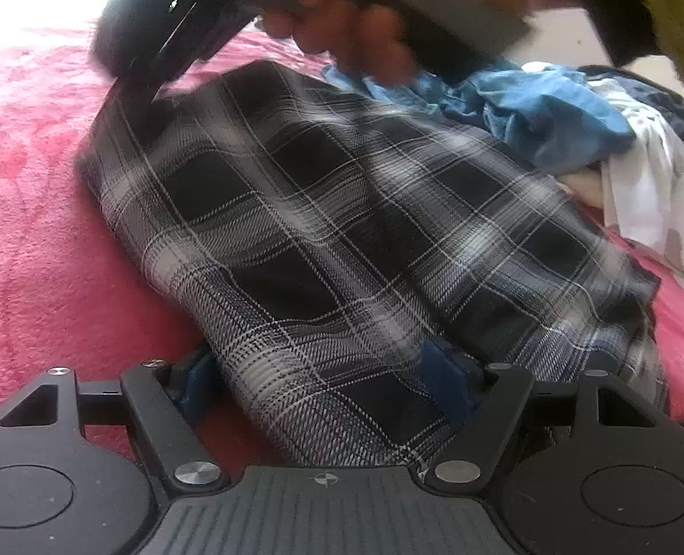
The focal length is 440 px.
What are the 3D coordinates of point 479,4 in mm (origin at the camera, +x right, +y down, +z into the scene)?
(46, -89, 118)

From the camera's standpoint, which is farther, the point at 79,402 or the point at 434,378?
the point at 434,378

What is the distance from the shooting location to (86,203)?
184mm

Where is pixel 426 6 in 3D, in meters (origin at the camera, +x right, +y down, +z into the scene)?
(0.028, -0.087, 0.120)

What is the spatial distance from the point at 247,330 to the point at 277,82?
155 millimetres

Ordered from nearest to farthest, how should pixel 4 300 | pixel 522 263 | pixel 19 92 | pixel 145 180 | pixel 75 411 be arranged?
pixel 75 411, pixel 4 300, pixel 145 180, pixel 522 263, pixel 19 92

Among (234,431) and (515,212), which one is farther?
(515,212)

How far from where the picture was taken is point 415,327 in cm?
16.1

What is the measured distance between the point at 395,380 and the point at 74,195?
17.4 cm

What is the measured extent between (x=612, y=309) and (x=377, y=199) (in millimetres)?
129

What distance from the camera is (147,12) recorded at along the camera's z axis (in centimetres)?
12.4

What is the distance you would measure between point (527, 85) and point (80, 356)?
608mm

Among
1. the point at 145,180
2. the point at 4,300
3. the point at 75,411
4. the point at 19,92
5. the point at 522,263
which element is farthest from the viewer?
the point at 19,92

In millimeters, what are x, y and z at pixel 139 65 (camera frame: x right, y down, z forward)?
(-80, -83, 144)

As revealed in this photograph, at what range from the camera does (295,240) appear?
16.2 centimetres

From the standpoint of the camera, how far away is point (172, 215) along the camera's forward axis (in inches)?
6.04

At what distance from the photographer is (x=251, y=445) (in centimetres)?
12.3

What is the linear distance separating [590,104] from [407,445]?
0.52 meters

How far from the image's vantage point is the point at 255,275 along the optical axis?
0.481 feet

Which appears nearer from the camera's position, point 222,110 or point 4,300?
point 4,300

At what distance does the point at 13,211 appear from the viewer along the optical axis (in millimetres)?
161

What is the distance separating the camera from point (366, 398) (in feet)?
0.41

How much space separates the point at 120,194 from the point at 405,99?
40.5 cm
